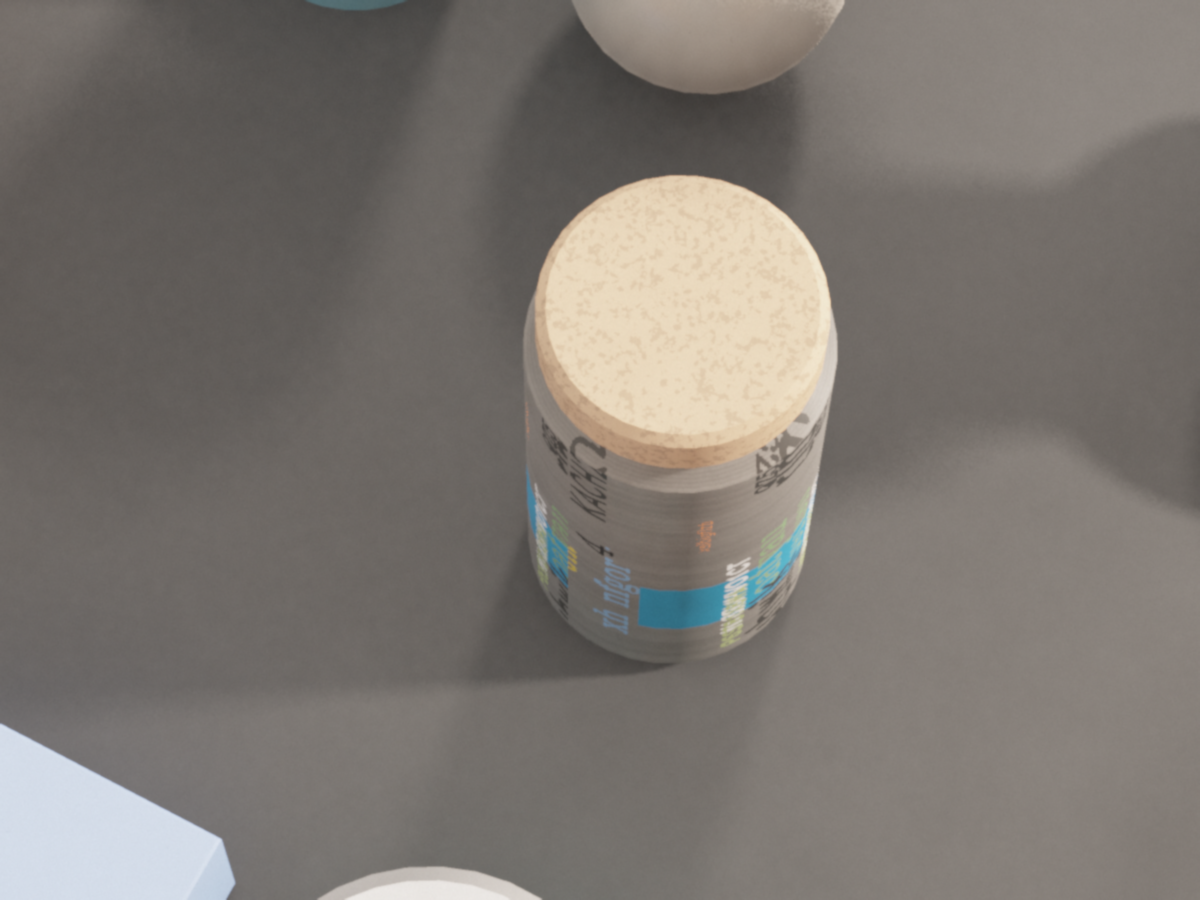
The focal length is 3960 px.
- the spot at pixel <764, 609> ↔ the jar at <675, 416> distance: 117 mm
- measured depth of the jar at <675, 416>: 751 mm
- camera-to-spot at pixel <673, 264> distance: 763 mm
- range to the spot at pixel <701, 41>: 878 mm
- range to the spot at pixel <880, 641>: 877 mm
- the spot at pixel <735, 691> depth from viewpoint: 873 mm
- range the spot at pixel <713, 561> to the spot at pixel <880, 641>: 82 mm
